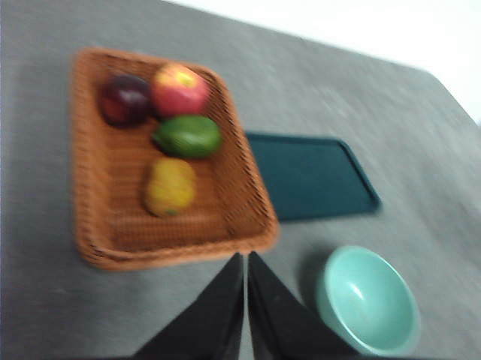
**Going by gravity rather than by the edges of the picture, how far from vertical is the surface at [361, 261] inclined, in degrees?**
18

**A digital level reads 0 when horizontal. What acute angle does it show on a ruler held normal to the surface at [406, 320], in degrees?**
20

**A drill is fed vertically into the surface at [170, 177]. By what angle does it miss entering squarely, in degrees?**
8

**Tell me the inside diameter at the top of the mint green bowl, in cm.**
10.9

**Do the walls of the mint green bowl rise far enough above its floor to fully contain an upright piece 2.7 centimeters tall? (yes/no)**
Yes

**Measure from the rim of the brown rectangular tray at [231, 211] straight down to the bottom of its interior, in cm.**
5.3

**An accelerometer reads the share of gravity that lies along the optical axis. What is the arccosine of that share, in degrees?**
45

